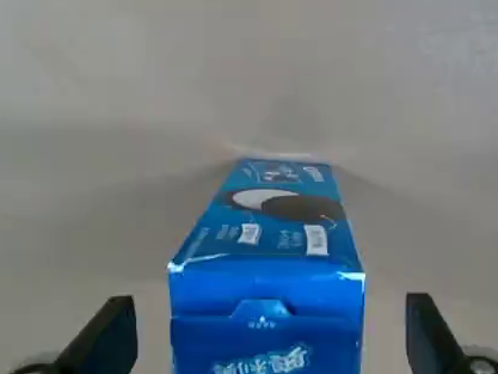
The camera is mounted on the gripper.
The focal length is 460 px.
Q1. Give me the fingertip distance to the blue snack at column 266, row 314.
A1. It measures 0.014 m.

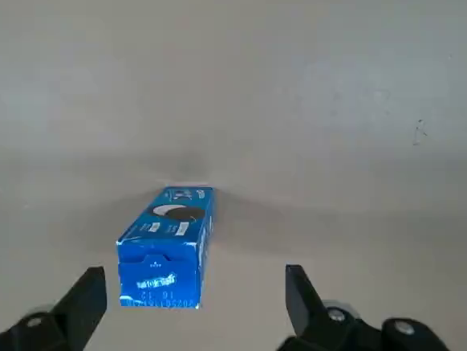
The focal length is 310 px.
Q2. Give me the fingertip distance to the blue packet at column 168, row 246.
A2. It measures 0.080 m.

